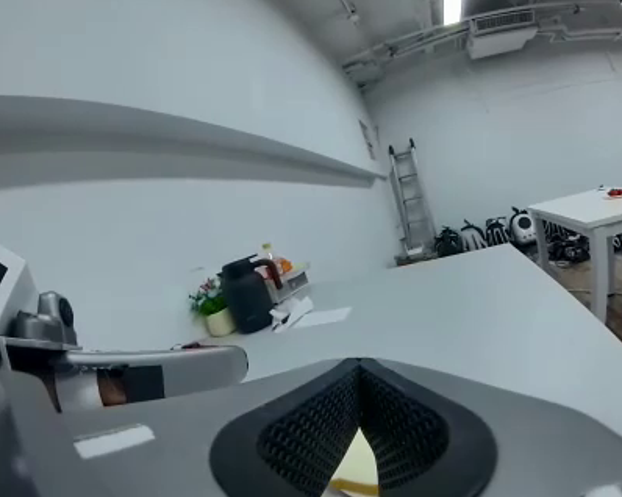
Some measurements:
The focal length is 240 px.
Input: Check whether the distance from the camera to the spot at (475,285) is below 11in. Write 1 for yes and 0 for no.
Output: 0
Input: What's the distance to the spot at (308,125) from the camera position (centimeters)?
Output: 148.9cm
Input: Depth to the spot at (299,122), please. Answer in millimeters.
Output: 1382mm
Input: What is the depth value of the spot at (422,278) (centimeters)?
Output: 66.4cm
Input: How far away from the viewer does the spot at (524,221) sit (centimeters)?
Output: 208.5cm
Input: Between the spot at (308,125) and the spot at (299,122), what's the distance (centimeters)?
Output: 12.8cm
